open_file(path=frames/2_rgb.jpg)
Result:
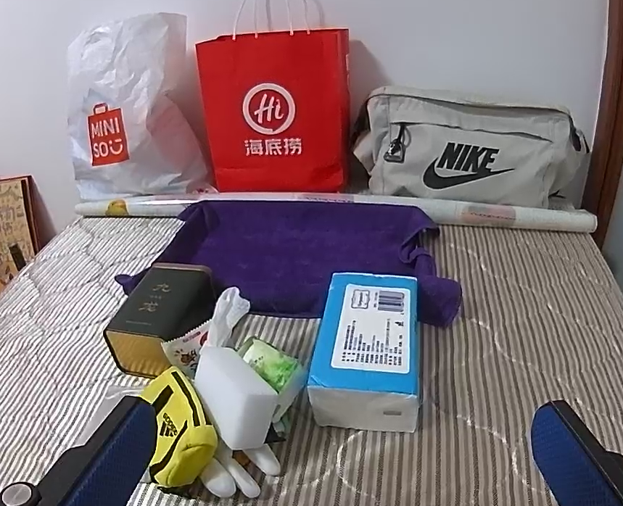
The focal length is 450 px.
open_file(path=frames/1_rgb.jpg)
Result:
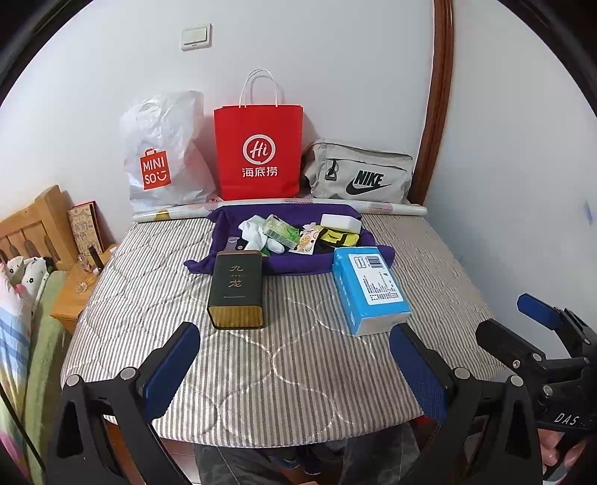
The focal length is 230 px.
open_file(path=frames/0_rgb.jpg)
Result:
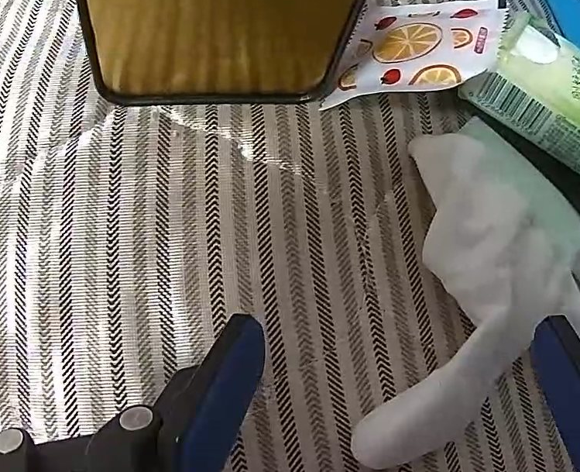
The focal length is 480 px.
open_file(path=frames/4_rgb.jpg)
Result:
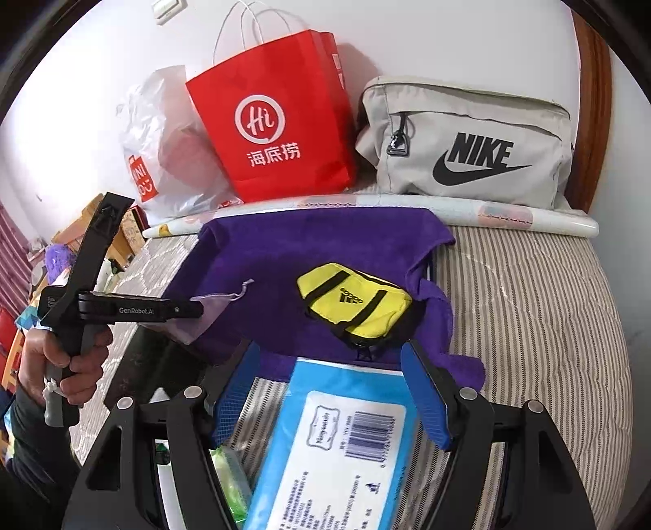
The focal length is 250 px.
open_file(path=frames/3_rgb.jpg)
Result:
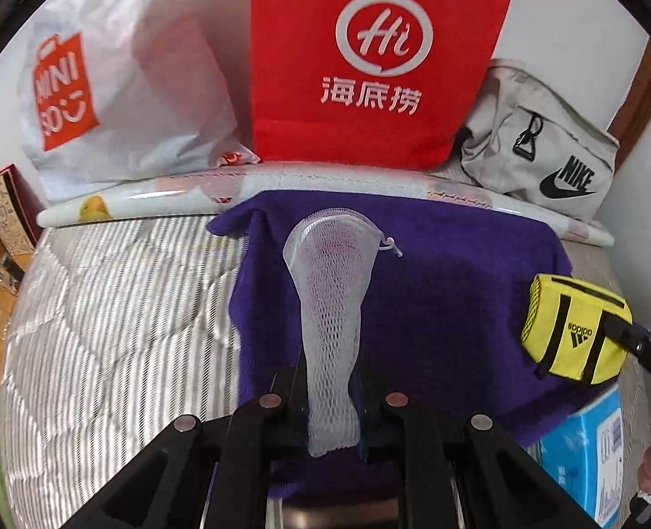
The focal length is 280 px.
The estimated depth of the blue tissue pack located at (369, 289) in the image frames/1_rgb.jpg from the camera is 34.4 centimetres.
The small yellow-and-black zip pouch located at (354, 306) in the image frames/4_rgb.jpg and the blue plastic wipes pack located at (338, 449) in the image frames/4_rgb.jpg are 13.3 centimetres apart.
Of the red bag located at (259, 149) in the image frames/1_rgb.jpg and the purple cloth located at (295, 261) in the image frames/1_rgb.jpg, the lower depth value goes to the purple cloth.
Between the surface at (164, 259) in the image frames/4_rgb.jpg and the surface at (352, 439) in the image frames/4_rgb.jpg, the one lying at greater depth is the surface at (164, 259) in the image frames/4_rgb.jpg.
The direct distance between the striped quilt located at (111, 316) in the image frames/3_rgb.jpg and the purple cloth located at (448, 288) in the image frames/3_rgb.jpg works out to 28.8 centimetres.
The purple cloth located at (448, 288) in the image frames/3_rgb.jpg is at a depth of 22.3 centimetres.
